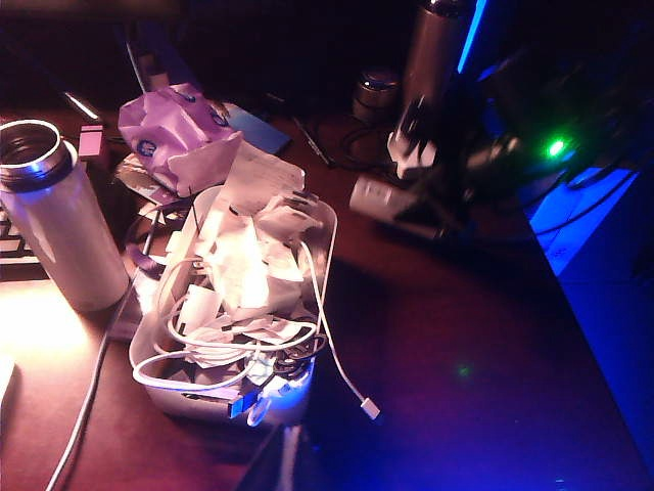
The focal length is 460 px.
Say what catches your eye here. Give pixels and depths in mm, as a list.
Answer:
- tall metallic flask (434, 61): 644 mm

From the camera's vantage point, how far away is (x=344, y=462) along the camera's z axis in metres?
0.42

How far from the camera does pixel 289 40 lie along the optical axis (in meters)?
0.80

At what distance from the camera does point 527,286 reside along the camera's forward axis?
561mm

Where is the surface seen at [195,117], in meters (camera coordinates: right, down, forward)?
(-0.170, -0.158, 0.566)

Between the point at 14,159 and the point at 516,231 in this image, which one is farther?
the point at 516,231

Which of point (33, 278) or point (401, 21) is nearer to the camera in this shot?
point (33, 278)

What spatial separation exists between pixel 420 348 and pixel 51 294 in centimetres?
39.9

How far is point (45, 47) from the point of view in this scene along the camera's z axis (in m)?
0.68

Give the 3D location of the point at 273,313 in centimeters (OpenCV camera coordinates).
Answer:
(-5.9, 6.4, 44.1)

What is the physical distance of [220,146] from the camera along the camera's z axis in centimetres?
54.6

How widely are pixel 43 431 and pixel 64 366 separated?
0.202 feet

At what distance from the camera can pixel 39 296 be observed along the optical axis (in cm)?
49.6

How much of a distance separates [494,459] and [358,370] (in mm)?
149

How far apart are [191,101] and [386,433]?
451 mm

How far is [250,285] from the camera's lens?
1.451 ft

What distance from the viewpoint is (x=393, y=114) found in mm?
726

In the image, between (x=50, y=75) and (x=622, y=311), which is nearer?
(x=50, y=75)
